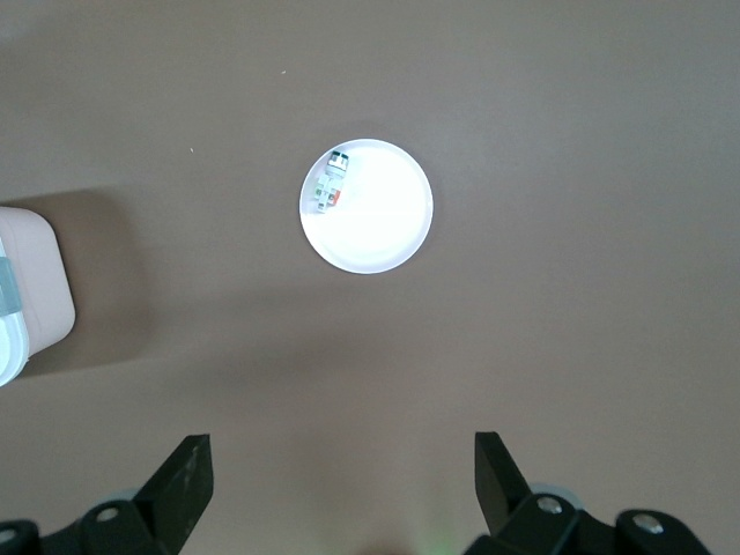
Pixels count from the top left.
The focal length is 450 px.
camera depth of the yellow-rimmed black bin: can't see any yellow-rimmed black bin
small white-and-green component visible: yes
